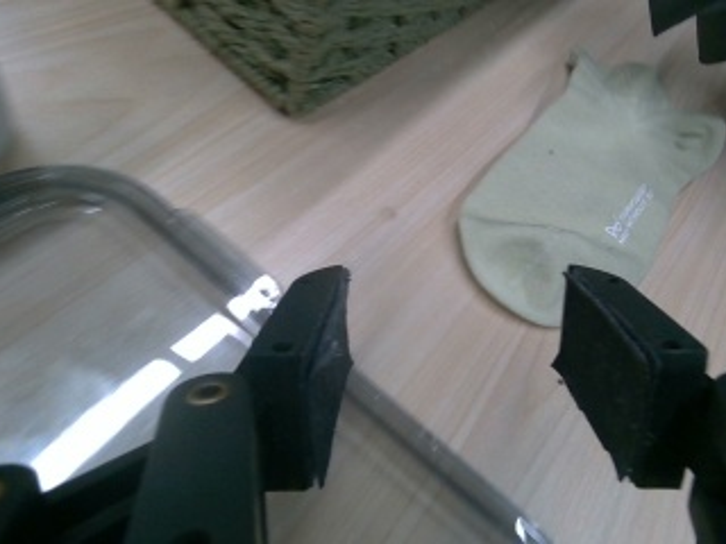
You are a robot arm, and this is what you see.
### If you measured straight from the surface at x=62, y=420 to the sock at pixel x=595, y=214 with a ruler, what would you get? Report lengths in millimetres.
202 millimetres

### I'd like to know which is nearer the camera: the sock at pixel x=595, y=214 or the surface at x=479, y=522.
The surface at x=479, y=522

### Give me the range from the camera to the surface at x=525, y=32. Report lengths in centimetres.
25.4 centimetres

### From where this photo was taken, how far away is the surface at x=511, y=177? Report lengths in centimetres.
20.2 centimetres

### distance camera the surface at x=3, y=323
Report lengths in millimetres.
130 millimetres

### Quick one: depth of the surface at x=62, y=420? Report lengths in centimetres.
12.4 centimetres

